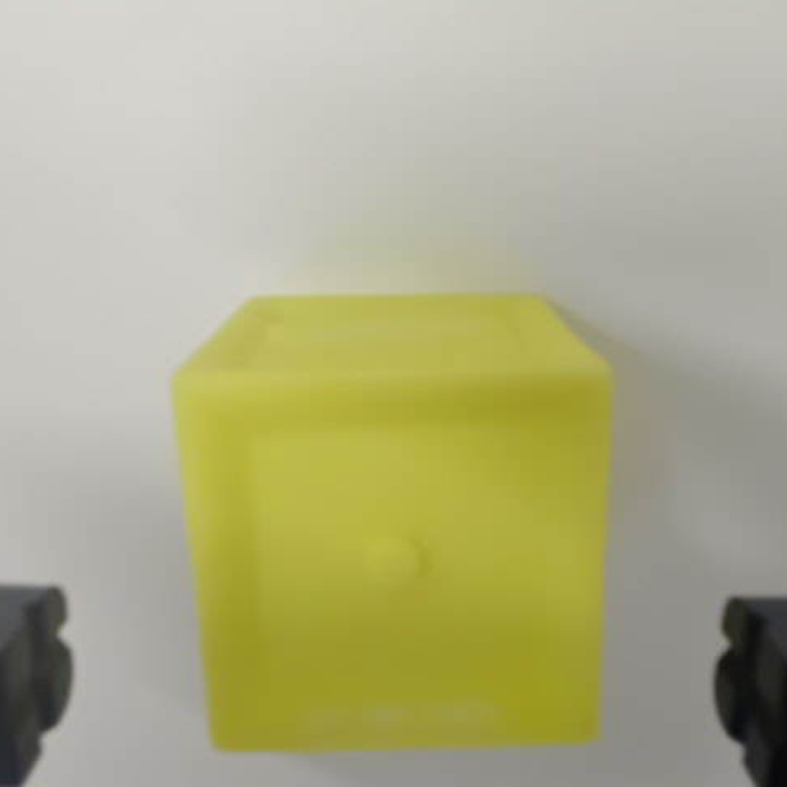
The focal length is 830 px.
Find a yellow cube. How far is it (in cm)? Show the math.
Pixel: (394, 458)
Endpoints: (189, 525), (604, 519)
Span in pixels = √((604 − 189)² + (525 − 519)²) = 415 px
True span ≈ 5.2 cm
Distance from the camera = focal length × true span ÷ span in pixels = 830 × 5.2 ÷ 415 = 10.4 cm
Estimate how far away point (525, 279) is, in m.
0.148
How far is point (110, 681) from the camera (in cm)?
16.9
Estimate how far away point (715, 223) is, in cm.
14.5
